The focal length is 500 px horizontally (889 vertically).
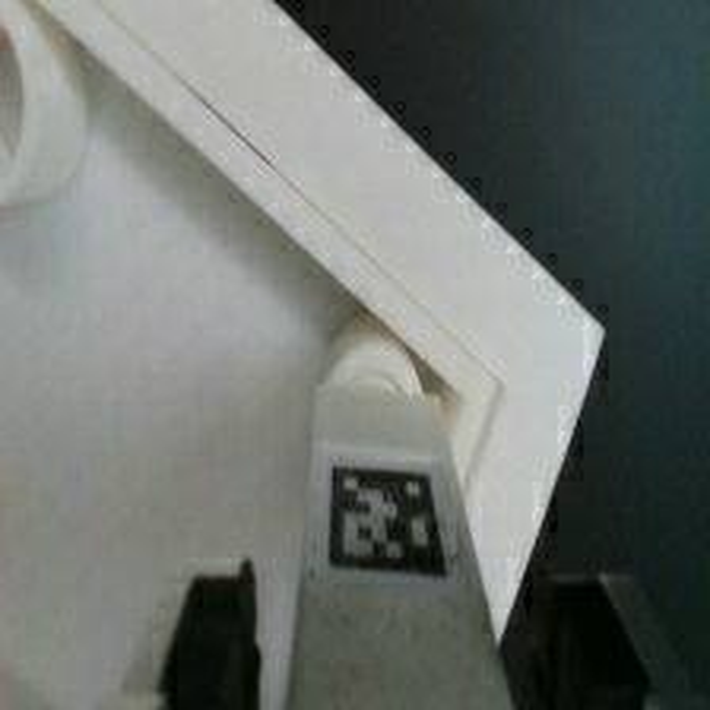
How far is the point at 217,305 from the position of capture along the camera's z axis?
0.159 m

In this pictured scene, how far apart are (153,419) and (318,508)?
101 mm

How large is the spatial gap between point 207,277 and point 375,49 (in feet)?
0.216

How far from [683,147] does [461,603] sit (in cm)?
13.9

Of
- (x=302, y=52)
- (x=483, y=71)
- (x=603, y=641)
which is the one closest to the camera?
(x=603, y=641)

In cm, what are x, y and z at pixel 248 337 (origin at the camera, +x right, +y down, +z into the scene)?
(-3.6, -0.2, 16.0)

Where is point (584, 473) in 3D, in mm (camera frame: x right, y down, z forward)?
(77, 24, 171)

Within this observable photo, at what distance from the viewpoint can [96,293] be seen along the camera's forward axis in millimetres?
157

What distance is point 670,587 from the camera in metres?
0.177

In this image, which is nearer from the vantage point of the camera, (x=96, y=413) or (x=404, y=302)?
(x=404, y=302)

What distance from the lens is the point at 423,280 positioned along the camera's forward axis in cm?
13.4

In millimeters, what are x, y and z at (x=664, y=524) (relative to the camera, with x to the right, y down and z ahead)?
(105, 34, 174)

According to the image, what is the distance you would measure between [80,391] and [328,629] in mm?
129

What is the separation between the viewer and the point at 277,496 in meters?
0.167

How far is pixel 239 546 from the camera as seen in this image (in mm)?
168

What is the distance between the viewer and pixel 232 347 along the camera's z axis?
0.161 metres

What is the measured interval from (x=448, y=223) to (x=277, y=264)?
56 mm

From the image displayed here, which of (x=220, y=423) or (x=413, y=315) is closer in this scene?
(x=413, y=315)

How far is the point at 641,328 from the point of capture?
166 millimetres

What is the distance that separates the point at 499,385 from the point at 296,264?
0.065m

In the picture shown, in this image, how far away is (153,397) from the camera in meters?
0.162

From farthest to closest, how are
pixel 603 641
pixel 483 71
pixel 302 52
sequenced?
pixel 483 71
pixel 302 52
pixel 603 641
